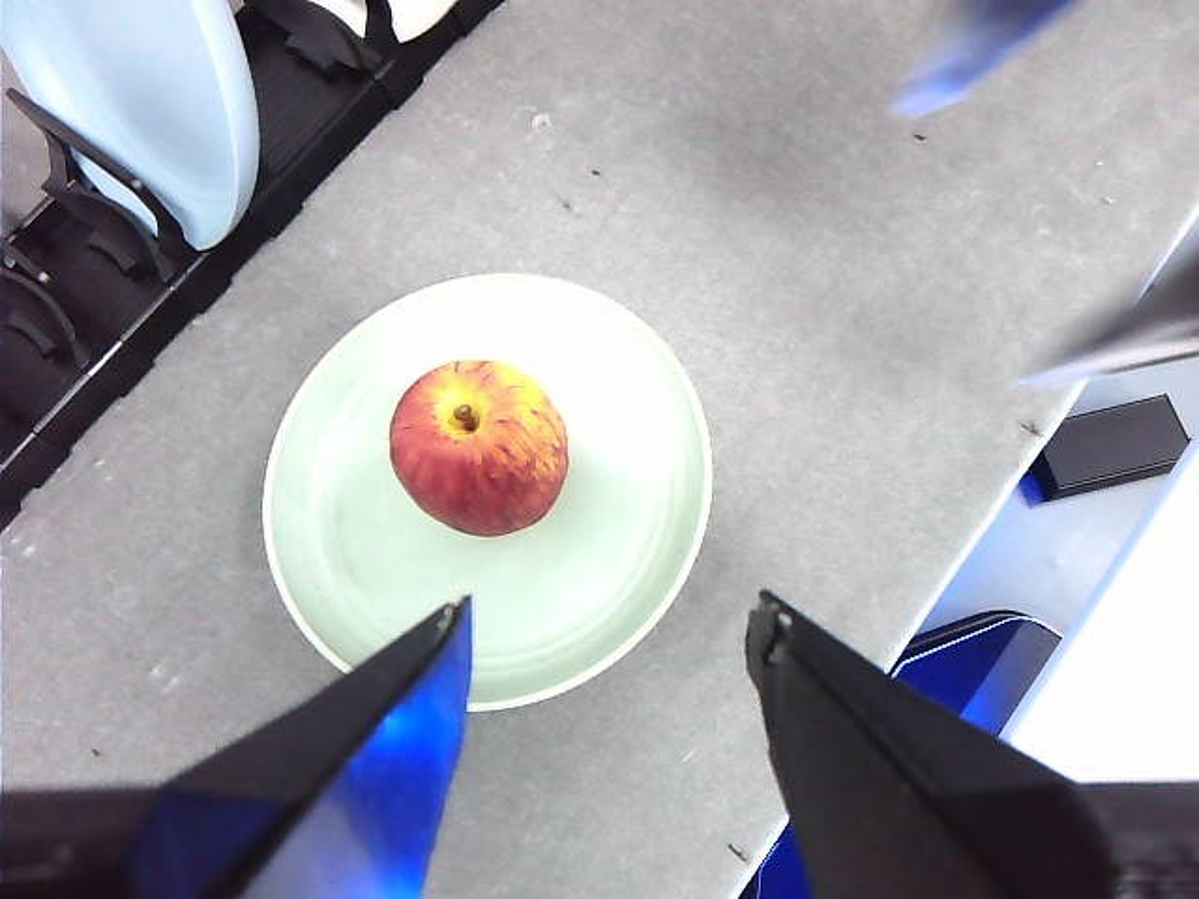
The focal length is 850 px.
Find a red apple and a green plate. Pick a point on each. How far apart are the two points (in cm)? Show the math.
Red apple: pixel (478, 444), depth ≈ 30.3 cm
Green plate: pixel (600, 581), depth ≈ 37.2 cm
Gap across the image ≈ 7.3 cm
Depth gap = 37.2 − 30.3 = 6.9 cm
Distance = √(gap across the image² + depth gap²) = √(7.3² + 6.9²) = 10.0 cm
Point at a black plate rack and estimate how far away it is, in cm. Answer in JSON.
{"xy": [113, 339], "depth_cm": 42.9}
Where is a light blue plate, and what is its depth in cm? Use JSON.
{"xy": [139, 103], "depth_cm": 43.1}
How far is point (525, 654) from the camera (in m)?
0.364
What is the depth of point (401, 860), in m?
0.100
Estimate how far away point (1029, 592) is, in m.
1.051
